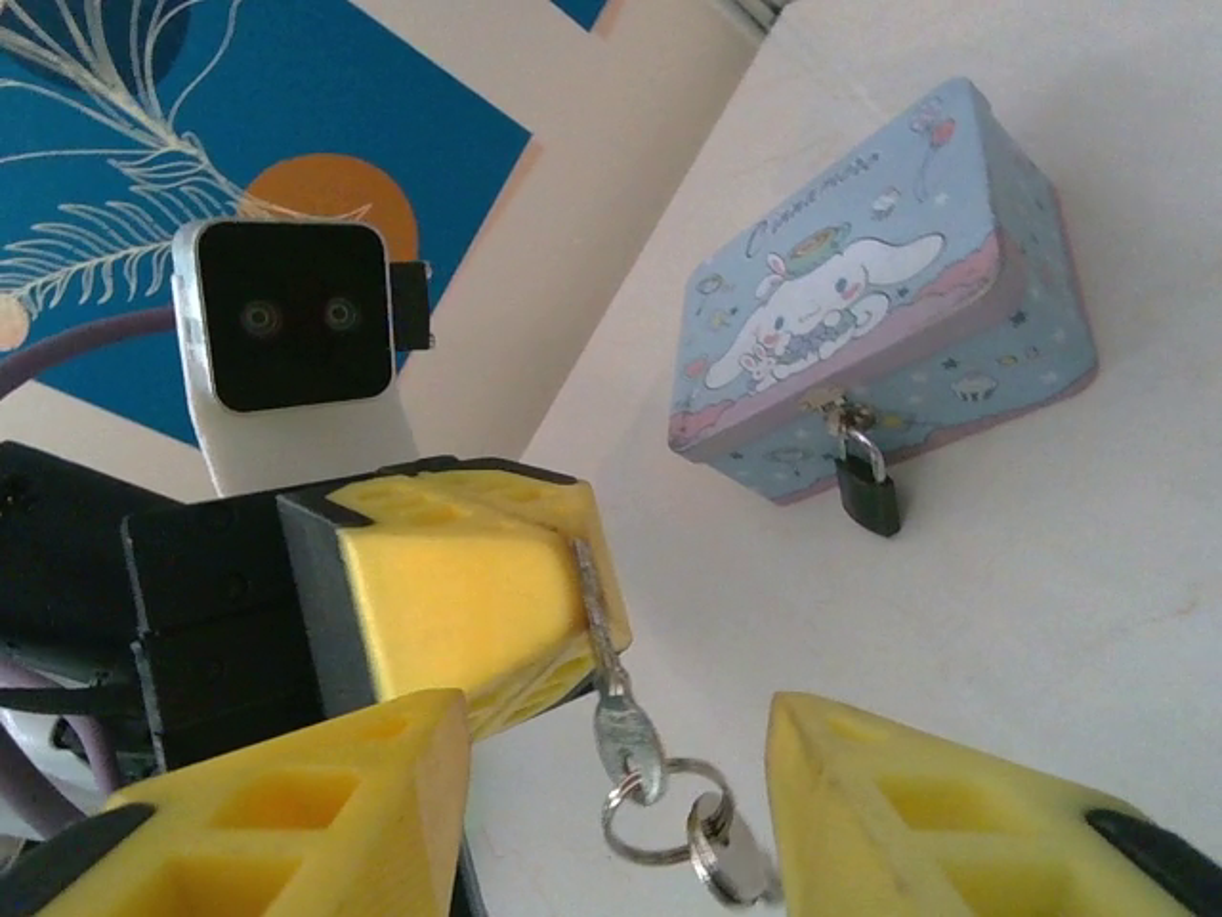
The span of the pale blue cartoon-printed tin @ (909, 291) from edge to edge is 19.3 cm.
Looking at the key @ (631, 744) and the tiny dark padlock @ (867, 488), the camera sits closer to the key.
In camera coordinates, the pale blue cartoon-printed tin @ (909, 291) has a depth of 28.3 cm.
